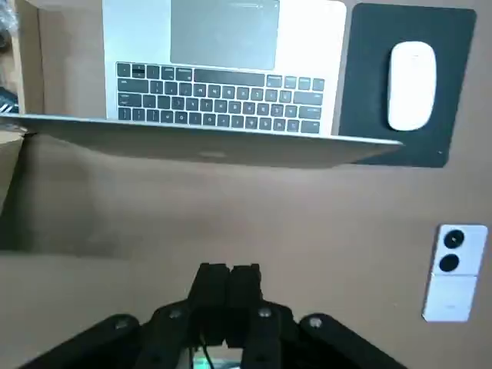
What's the span of the white mouse along its longest direction? Use centimetres. A rough figure will do.

11 cm

Jaw opening for the white mouse? Use centimetres. A rough figure will do.

6 cm

How far does the camera sit from the white mouse? Use centimetres. A rough figure will do.

38 cm

